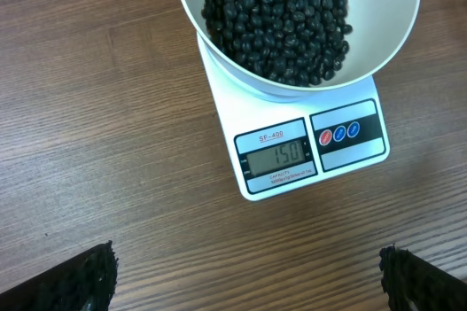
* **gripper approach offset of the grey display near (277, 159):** 16.5 cm
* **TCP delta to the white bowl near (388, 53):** 9.0 cm to the right, then 5.2 cm up, then 13.4 cm forward
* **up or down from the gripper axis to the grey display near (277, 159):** Down
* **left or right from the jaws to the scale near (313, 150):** Right
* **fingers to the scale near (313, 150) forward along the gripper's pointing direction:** 17.4 cm
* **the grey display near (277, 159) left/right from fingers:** 2.0 cm to the right
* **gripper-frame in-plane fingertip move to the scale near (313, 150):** 5.3 cm to the right, then 3.7 cm down
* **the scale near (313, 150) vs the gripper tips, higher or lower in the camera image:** Higher
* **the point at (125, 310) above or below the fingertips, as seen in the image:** Below
